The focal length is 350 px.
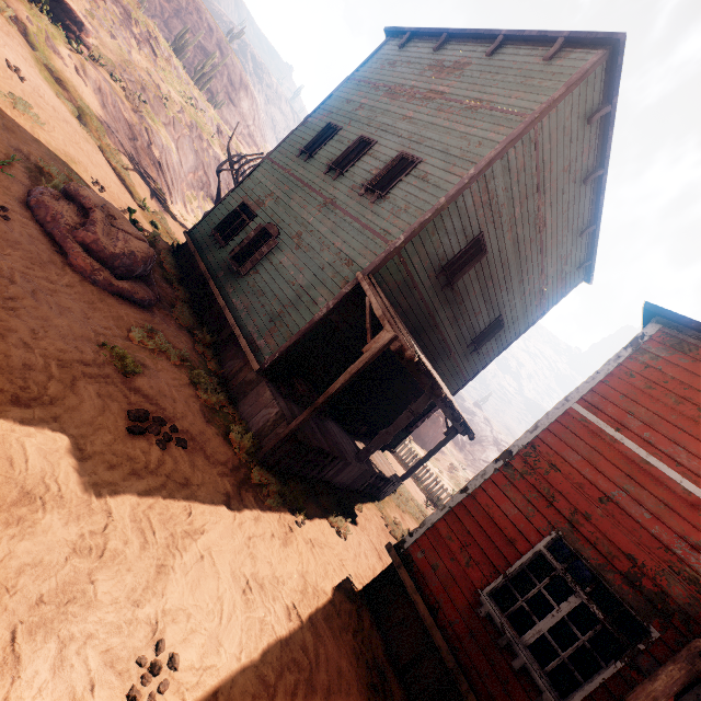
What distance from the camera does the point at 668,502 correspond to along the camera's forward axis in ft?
15.4

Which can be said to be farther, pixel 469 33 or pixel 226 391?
pixel 469 33

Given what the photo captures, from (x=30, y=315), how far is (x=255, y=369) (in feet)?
12.7

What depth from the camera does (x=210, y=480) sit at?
17.2ft

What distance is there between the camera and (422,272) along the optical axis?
859 centimetres

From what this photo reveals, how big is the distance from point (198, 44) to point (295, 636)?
7052 centimetres

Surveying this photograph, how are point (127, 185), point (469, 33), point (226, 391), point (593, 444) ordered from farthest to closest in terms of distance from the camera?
point (127, 185), point (469, 33), point (226, 391), point (593, 444)

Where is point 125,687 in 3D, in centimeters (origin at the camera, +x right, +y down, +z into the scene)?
(-169, 253, 263)

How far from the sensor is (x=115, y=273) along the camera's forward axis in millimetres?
7492

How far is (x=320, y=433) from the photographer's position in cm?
795

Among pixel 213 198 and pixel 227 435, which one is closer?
pixel 227 435

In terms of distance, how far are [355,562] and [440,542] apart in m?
1.94

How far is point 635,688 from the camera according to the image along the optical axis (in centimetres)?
287

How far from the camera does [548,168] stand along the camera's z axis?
8.64 metres

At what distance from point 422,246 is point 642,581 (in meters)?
6.75

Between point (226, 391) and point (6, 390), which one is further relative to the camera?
point (226, 391)

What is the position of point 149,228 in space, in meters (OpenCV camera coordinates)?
(-7.62, -4.63, 13.28)

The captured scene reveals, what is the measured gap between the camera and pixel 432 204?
772 cm

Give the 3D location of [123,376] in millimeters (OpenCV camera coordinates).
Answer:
(-3546, 402, 5469)

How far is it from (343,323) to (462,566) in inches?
207

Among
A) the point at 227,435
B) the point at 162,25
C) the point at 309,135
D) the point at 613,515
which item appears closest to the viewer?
the point at 613,515

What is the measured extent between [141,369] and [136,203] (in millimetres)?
11564

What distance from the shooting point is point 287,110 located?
259 ft
